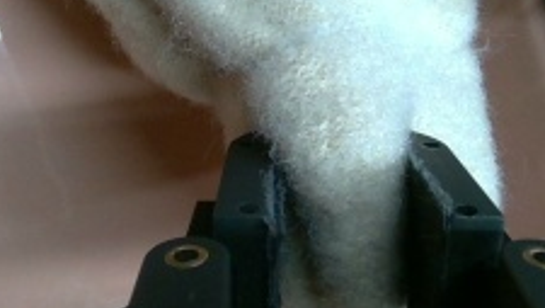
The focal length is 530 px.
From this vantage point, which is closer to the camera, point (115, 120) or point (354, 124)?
point (354, 124)

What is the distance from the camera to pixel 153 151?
16.4 centimetres

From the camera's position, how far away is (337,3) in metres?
0.088

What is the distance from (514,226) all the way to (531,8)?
0.224ft

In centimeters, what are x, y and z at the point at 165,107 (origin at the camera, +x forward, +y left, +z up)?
(16.9, 3.4, 1.5)

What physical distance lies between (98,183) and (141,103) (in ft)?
0.092

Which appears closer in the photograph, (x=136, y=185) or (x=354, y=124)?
(x=354, y=124)

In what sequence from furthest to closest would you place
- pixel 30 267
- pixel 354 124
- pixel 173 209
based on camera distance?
pixel 173 209 > pixel 30 267 > pixel 354 124

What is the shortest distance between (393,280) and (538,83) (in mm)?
95

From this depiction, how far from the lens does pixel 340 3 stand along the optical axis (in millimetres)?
89

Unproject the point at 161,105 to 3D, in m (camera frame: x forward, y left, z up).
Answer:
(0.168, 0.035, 0.015)

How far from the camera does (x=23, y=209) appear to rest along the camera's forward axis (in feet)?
0.468

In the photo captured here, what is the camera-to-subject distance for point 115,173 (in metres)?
0.157

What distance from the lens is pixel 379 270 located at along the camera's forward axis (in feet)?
0.292

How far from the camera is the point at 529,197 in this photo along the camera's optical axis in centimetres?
16.2

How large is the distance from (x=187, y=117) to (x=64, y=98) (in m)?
0.038

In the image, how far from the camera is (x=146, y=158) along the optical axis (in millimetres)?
163

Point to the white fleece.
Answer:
(308, 32)
